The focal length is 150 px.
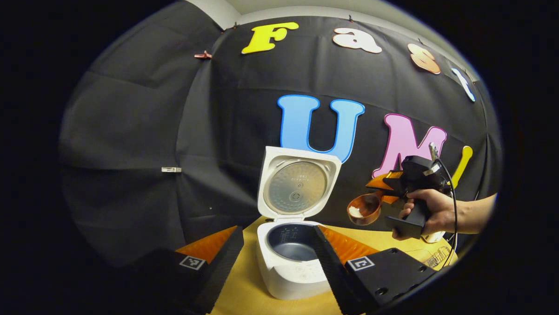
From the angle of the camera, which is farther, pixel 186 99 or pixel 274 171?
pixel 186 99

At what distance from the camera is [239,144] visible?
0.652 m

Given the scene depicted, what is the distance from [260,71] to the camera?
1.865 ft

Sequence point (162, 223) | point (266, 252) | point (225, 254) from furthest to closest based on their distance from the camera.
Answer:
point (162, 223) → point (266, 252) → point (225, 254)

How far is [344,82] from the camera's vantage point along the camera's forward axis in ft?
1.557

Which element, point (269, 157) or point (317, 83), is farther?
point (317, 83)

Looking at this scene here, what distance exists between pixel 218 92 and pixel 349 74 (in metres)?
0.616

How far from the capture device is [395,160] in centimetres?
45.3

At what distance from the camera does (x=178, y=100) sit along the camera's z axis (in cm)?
54.2

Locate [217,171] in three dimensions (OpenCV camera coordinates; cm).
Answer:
(-31.4, 7.8, 70.2)

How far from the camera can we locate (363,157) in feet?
1.661

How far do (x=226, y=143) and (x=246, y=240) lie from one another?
49.1 cm

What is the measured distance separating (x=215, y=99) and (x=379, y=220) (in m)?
1.060

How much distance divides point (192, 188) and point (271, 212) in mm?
462

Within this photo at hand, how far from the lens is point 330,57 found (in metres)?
0.470

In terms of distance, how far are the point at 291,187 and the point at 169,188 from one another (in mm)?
561

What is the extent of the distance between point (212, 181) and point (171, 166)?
22.8cm

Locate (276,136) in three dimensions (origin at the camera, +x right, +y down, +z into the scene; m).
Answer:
(-0.010, -0.098, 0.598)

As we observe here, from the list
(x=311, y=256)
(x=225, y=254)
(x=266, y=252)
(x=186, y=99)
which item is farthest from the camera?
(x=186, y=99)

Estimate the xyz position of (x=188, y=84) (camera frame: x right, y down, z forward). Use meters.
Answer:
(-0.462, -0.428, 0.567)

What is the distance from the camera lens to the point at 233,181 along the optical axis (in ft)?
2.353

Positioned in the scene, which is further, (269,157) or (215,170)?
(215,170)

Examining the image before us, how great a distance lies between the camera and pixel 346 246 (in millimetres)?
89
